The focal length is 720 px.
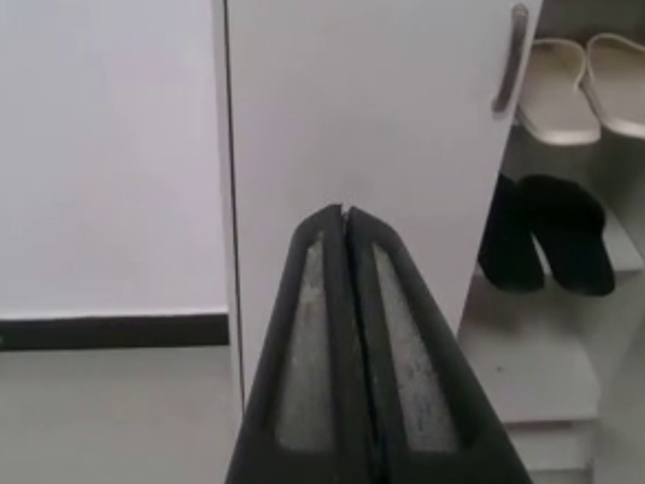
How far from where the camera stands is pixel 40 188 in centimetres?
99.1

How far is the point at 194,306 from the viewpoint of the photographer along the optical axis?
117.0cm

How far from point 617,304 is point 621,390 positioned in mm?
117

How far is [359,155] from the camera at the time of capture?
2.174 ft

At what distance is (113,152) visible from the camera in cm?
96.4

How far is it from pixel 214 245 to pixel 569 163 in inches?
20.83

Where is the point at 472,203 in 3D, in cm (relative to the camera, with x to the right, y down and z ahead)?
(14.6, -3.8, 71.6)

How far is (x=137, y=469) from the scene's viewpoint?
1051 mm

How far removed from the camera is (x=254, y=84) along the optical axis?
59.9cm

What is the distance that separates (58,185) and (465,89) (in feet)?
2.015

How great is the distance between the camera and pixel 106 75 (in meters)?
0.893

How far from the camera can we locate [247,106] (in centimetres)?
61.2

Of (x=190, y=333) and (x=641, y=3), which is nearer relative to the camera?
(x=641, y=3)

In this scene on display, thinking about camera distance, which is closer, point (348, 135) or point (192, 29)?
point (348, 135)

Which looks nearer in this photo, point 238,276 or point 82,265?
point 238,276

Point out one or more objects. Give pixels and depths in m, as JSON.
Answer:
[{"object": "cabinet", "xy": [379, 78], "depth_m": 0.614}]

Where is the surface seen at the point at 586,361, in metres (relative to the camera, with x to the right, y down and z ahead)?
(0.387, 0.177, 1.071)

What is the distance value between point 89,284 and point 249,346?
16.64 inches
